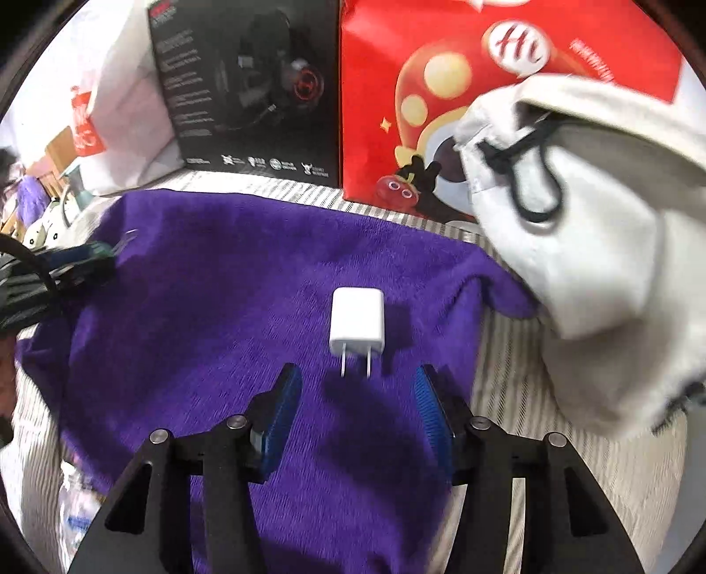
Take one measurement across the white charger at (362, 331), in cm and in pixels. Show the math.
True span ~ 2.6 cm
Edge pixels: (330, 331), (384, 332)
Span in the image = sqrt((384 - 330)**2 + (332 - 331)**2) = 54 px
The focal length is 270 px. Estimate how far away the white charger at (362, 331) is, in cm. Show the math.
Depth = focal length * true span / span in the image = 270 * 2.6 / 54 = 13.0 cm
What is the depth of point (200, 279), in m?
0.173
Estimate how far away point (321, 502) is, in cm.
10.7
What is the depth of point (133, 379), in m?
0.132
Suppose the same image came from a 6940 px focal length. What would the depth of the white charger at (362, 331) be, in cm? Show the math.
Depth = focal length * true span / span in the image = 6940 * 2.6 / 54 = 334.1 cm
